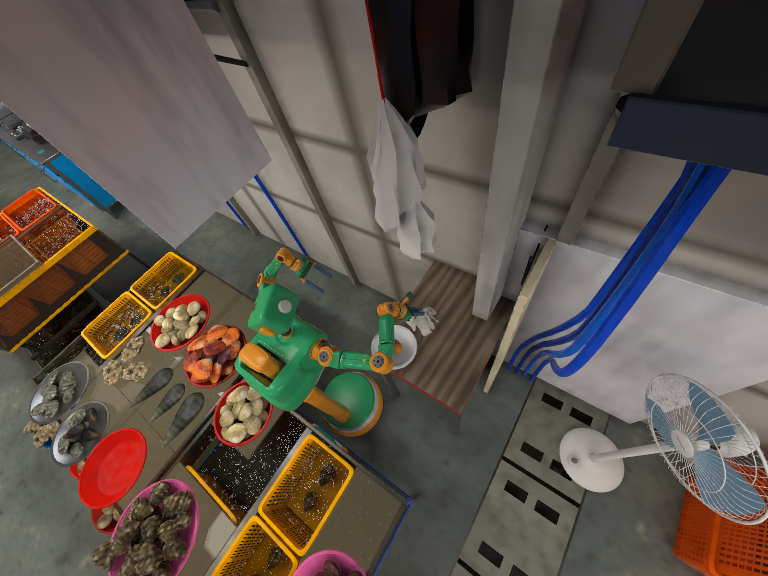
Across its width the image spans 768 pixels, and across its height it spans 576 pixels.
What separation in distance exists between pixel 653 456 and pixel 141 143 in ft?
8.561

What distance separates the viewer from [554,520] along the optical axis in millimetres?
1789

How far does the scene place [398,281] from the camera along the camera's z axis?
2263 millimetres

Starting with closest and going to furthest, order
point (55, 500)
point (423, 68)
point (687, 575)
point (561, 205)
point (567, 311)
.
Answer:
point (423, 68) → point (561, 205) → point (567, 311) → point (687, 575) → point (55, 500)

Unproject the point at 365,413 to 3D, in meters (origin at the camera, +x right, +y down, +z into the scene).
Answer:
(-0.116, 0.788, 1.968)

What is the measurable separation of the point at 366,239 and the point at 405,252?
1012 mm

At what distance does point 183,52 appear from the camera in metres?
0.607

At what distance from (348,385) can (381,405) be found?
256mm

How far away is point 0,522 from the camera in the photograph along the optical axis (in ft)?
7.270

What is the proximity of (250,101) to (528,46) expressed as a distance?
1.438m

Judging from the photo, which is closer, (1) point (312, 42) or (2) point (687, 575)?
(1) point (312, 42)

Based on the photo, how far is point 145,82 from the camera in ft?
1.899

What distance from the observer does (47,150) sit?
3302mm

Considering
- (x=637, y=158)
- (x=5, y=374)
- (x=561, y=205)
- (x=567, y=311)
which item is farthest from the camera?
(x=5, y=374)

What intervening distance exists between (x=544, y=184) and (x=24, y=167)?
305.18 inches

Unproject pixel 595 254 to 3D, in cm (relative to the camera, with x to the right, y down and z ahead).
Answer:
(70.7, -11.2, 104.8)

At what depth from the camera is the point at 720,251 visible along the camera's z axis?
0.867 meters

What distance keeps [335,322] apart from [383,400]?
2.515ft

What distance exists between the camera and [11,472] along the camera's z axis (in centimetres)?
239.7

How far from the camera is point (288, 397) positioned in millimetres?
1187

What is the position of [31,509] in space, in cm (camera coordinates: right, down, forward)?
(-250.3, 157.3, 222.5)

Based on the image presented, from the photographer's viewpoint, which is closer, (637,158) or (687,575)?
(637,158)

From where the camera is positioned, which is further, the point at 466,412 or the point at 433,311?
the point at 466,412
